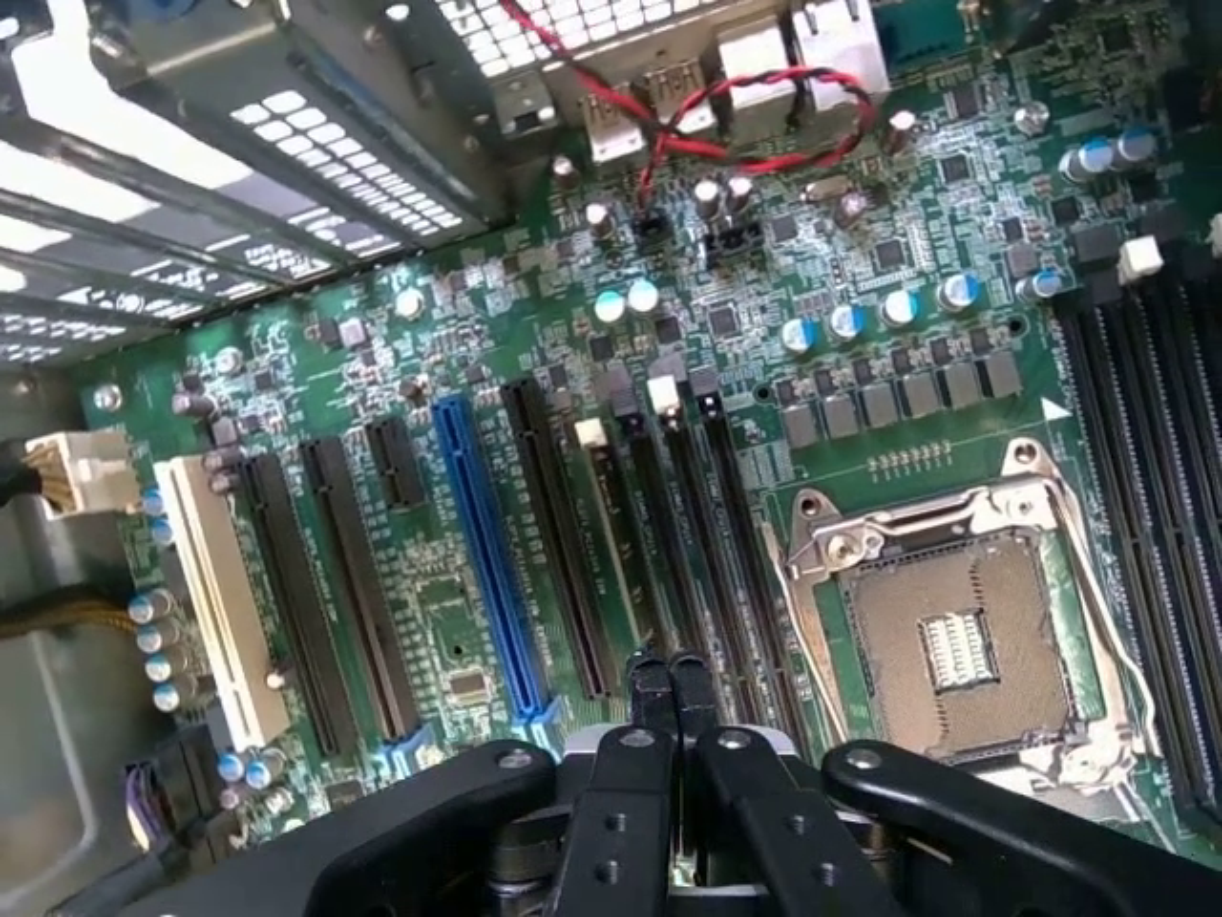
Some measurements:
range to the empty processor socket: 7.9 inches
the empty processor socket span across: 1.9 inches
